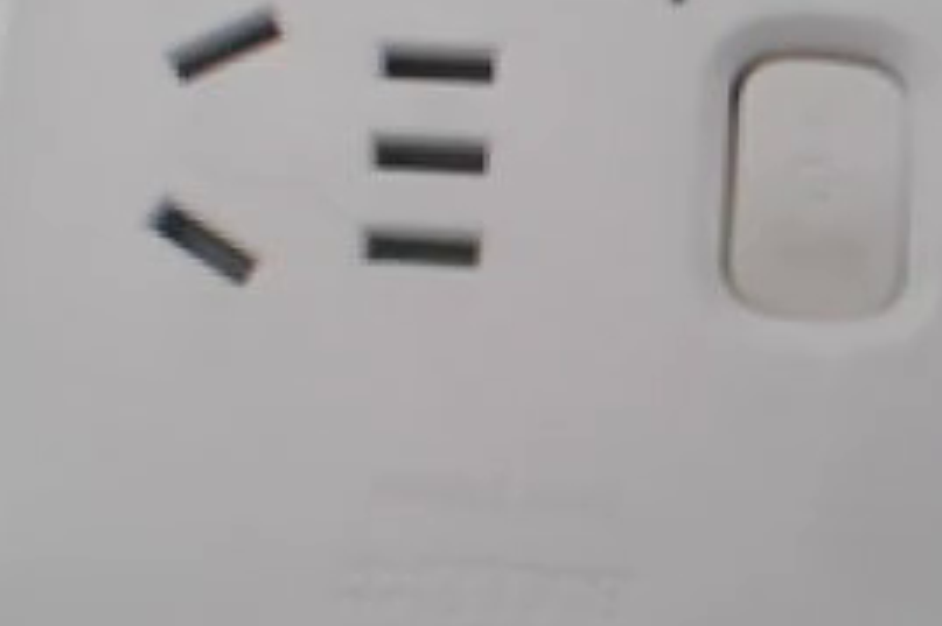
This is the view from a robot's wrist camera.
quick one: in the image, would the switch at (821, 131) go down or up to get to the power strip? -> Down.
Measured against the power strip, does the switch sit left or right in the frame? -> Right.
